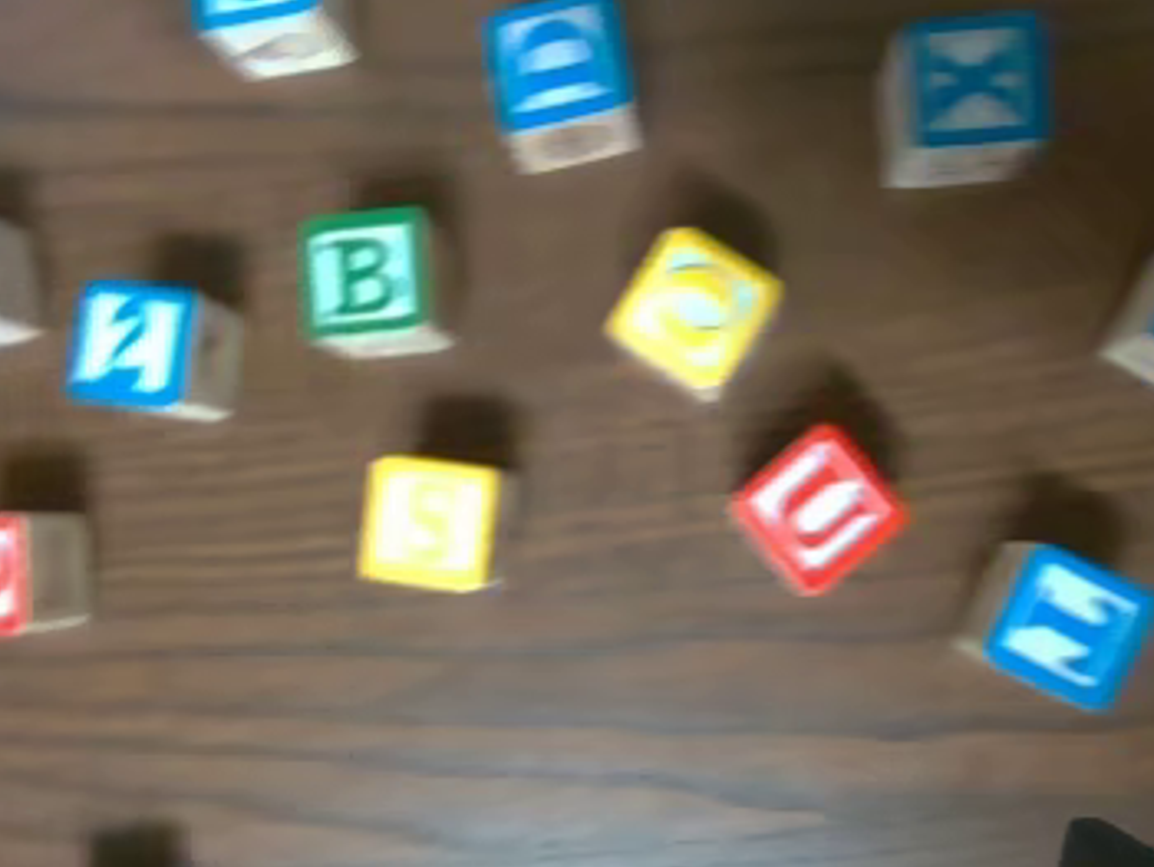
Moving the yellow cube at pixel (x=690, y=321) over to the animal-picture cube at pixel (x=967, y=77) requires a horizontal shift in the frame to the right.
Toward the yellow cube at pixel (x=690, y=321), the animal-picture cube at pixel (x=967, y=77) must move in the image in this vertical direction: down.
